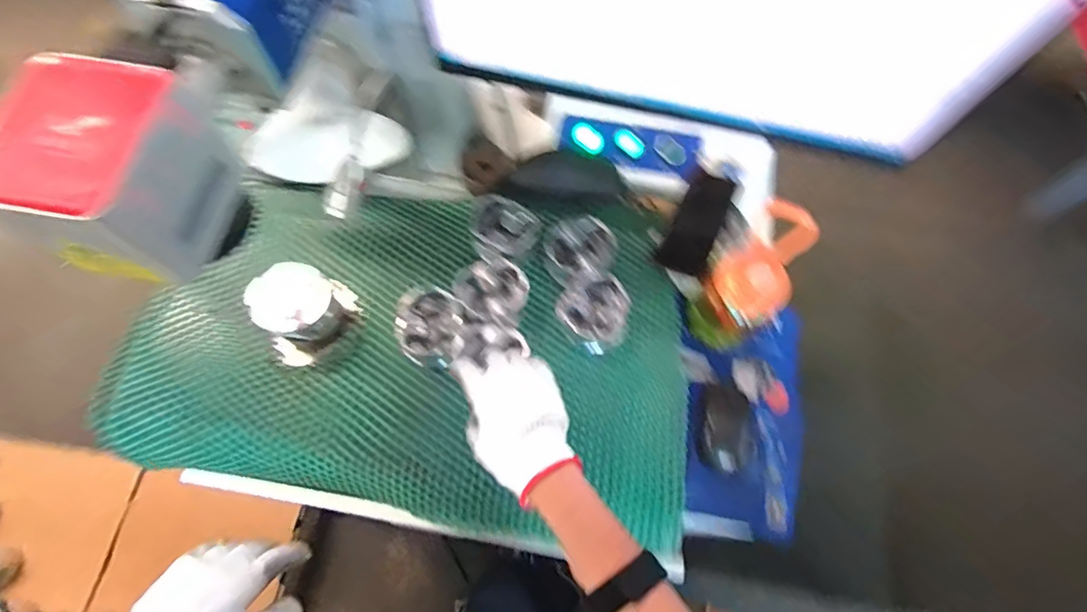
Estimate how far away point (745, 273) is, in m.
0.595
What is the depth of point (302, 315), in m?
0.615
